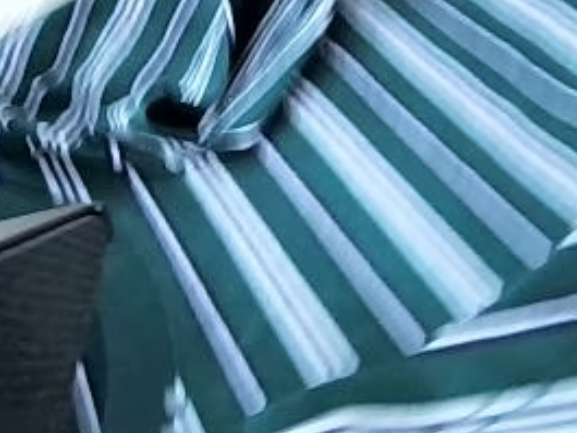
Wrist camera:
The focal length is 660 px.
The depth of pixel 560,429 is 145 mm.
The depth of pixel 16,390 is 82 mm.
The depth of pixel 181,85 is 225 mm.
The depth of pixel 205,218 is 210 mm.
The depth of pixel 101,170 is 227 mm.
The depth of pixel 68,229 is 93 mm.
